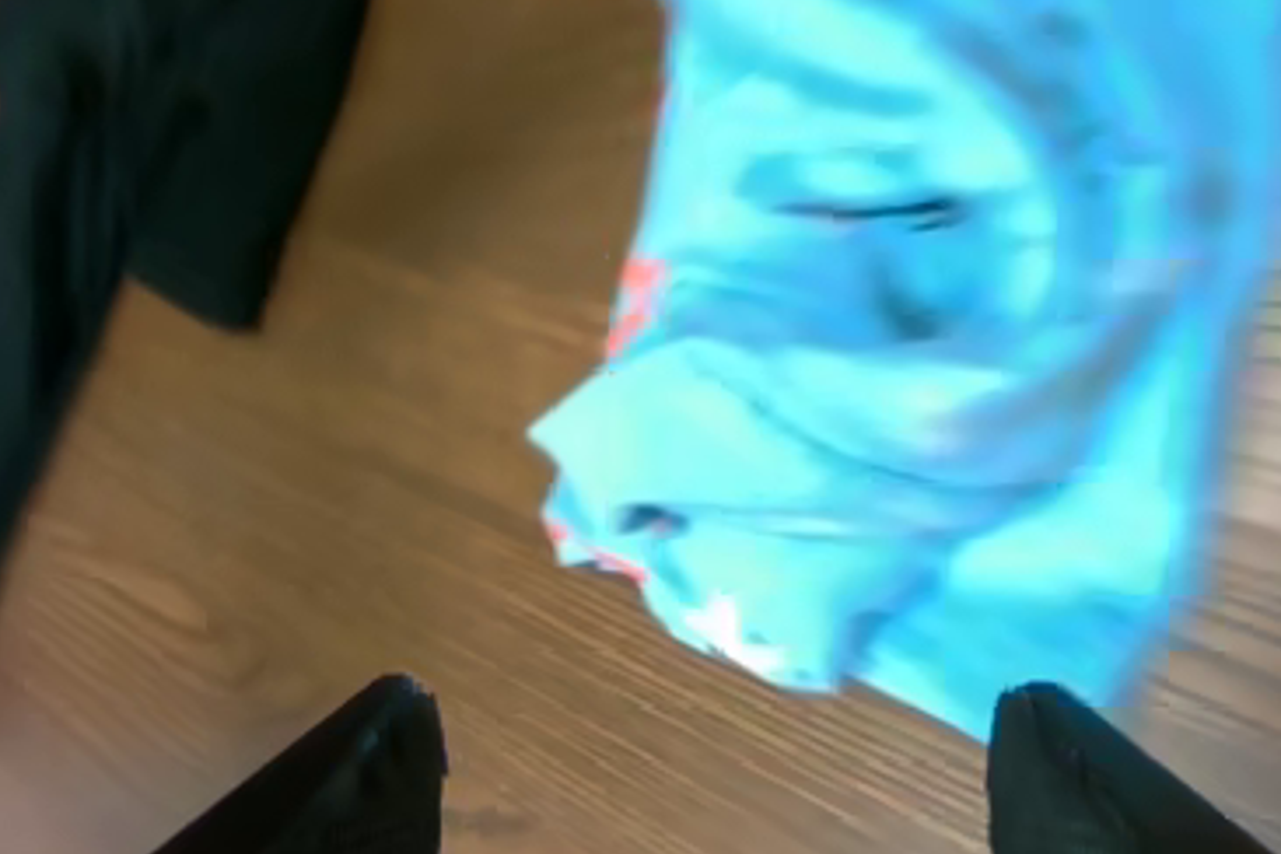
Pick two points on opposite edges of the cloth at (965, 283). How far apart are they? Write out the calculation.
Physical span ≈ 15.3 cm
Edges: (647, 215), (1235, 341)
Apparent span = √((1235 - 647)² + (341 - 215)²) = 601 px
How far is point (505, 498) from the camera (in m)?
0.388
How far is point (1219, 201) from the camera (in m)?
0.257
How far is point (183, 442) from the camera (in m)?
0.495
